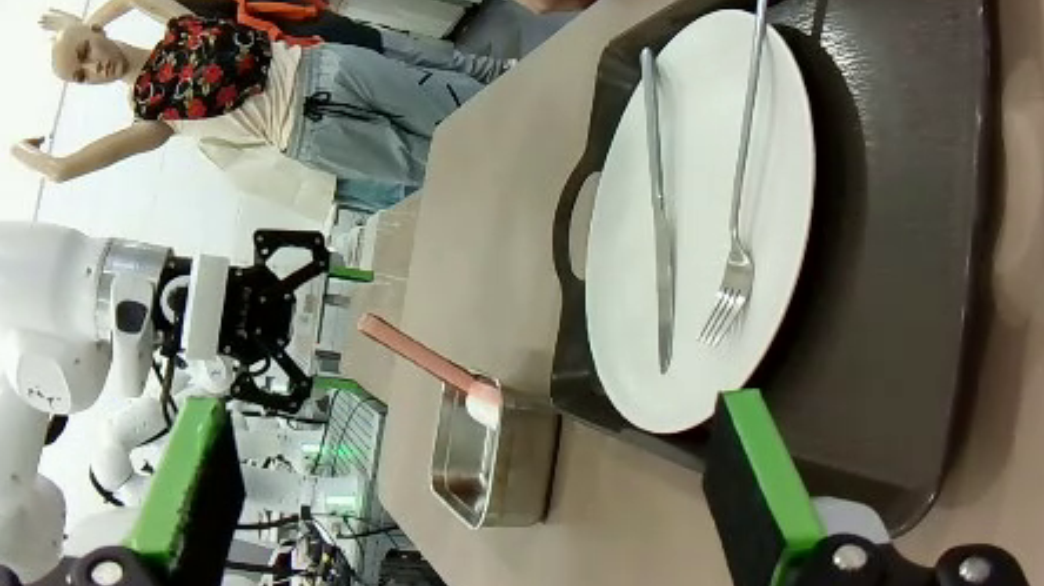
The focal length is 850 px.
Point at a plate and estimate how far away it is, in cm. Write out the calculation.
Position in the image: (706, 64)
Opposite edges: (662, 431), (738, 12)
Size in the image = sqrt((738 - 662)^2 + (431 - 12)^2) = 426 px
Physical size ≈ 25.2 cm
Distance from the camera = focal length * physical size / size in the image = 850 * 25.2 / 426 = 50.3 cm
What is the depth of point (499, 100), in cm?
103.2
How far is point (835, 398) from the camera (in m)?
0.369
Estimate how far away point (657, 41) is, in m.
0.598
